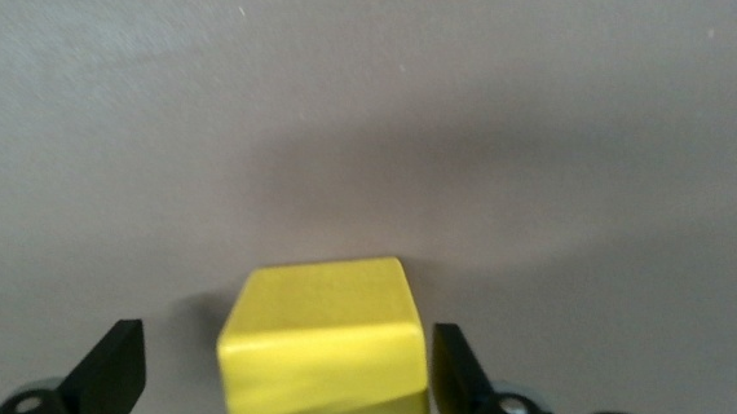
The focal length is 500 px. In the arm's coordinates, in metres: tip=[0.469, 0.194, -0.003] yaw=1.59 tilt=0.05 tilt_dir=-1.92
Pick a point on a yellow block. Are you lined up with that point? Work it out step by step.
Yellow block: at (323, 353)
Spot straight below the gripper: (293, 336)
Offset right in the picture ≈ 0.012 m
Offset up in the picture ≈ 0.019 m (measured parallel to the ground, though from here the point appears below the landing spot)
Picture right, in the arm's axes = (cos(yaw), sin(yaw)) = (cos(1.59), sin(1.59)) = (-0.019, 1.000)
Picture up, in the arm's axes = (-sin(yaw), cos(yaw)) = (-1.000, -0.019)
Move = offset right * picture right + offset up * picture up = 0.012 * (-0.019, 1.000) + 0.019 * (-1.000, -0.019) = (-0.019, 0.012) m
Target = tip + move = (0.469, 0.194) + (-0.019, 0.012) = (0.450, 0.206) m
Distance to move = sqrt((-0.019)^2 + 0.012^2) = 0.022 m
Lined up (within 0.02 m)? 0.022 >= 0.02, so no
